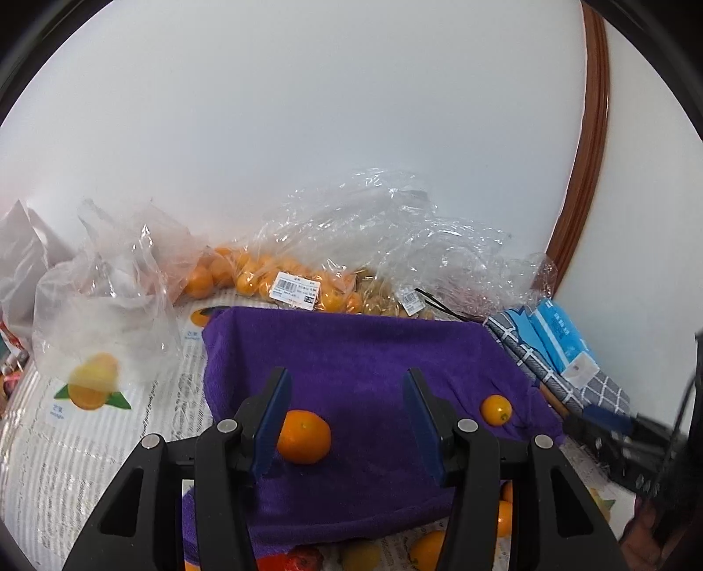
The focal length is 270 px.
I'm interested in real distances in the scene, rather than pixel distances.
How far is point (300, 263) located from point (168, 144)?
27.1 centimetres

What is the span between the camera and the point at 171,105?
238mm

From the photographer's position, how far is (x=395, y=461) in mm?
187

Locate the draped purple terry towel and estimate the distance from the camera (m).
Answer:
(352,352), 0.289 m

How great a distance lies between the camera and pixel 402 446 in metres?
0.201

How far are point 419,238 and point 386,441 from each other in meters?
0.317

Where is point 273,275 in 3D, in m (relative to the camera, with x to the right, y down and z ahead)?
(-0.094, -0.037, 0.335)

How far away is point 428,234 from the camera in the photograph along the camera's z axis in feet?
1.370

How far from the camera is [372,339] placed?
0.301 meters

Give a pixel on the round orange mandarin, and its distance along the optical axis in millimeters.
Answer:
(304, 436), 162 millimeters

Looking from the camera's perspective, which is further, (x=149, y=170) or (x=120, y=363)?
(x=149, y=170)

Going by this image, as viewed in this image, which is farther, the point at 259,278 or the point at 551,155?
the point at 551,155

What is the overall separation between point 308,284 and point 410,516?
0.275 m

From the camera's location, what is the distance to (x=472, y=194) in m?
0.441

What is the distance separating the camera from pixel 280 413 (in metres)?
0.095

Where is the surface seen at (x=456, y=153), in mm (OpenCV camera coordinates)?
(190, -262, 390)

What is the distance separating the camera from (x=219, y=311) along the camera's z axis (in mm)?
290

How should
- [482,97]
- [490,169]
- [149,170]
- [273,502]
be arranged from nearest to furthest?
[273,502], [149,170], [482,97], [490,169]

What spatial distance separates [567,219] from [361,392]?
68.2 cm
